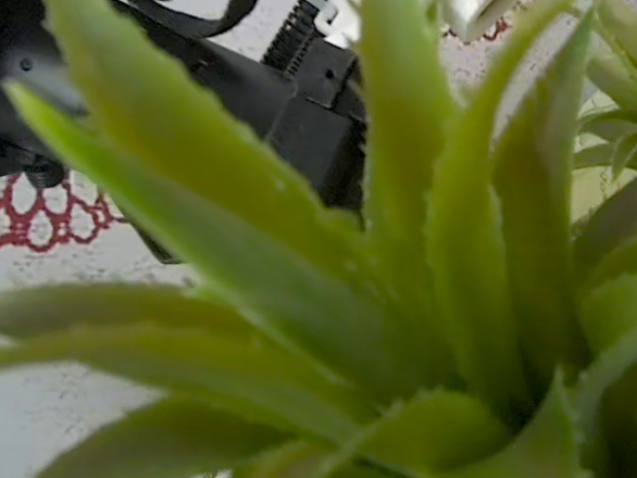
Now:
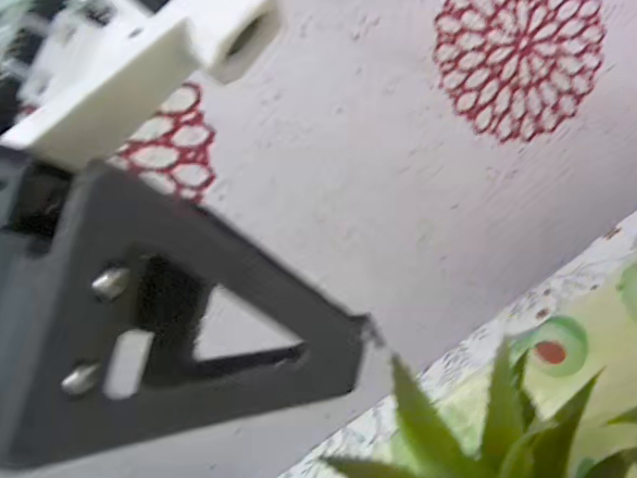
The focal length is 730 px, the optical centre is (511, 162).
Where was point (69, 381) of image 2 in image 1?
moved
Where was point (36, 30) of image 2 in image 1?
moved
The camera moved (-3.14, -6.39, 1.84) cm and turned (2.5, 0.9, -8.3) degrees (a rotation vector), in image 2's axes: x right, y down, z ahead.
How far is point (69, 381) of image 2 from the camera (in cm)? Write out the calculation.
In image 1: it moved, so can't triangulate
Estimated depth ≈ 15.8 cm
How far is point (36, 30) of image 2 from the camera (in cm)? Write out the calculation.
In image 1: it moved, so can't triangulate
Estimated depth ≈ 20.0 cm
